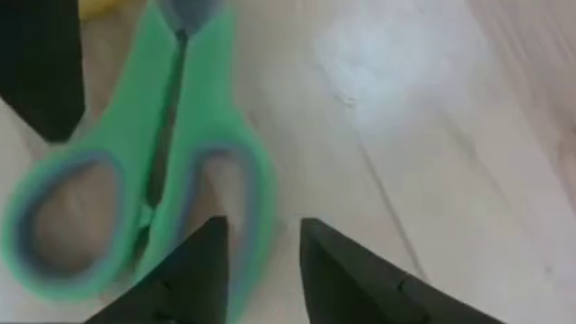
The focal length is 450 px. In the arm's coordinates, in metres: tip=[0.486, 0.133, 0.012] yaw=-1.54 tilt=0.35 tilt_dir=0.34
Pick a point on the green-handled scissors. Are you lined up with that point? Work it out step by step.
Green-handled scissors: pixel (183, 48)
Spot straight below the gripper: (267, 221)
Offset right in the image ≈ -0.025 m
Offset up in the image ≈ 0.049 m
Image right, in the arm's axes = (cos(yaw), sin(yaw)) = (cos(-1.54), sin(-1.54)) = (0.031, -1.000)
Image up, in the arm's axes = (-sin(yaw), cos(yaw)) = (1.000, 0.031)
Move = offset right × image right + offset up × image up = -0.025 × (0.031, -1.000) + 0.049 × (1.000, 0.031) = (0.048, 0.027) m
Goal = tip + move = (0.486, 0.133) + (0.048, 0.027) = (0.534, 0.160) m
Length of the move = √(0.048² + 0.027²) = 0.055 m
Lined up (within 0.02 m)? 0.055 ≥ 0.02, so no
